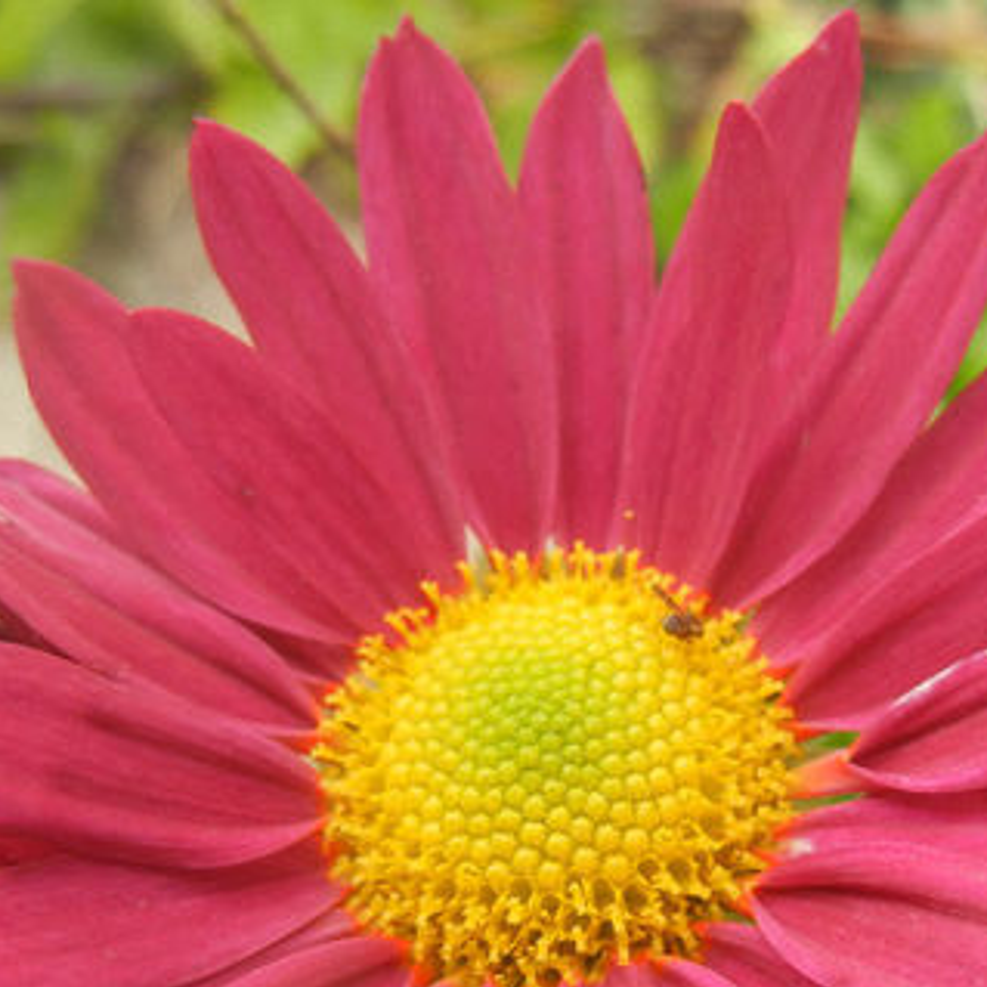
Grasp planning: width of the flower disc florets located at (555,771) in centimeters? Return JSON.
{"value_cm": 1.8}
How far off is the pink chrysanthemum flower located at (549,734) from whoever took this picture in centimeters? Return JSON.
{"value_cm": 12.0}
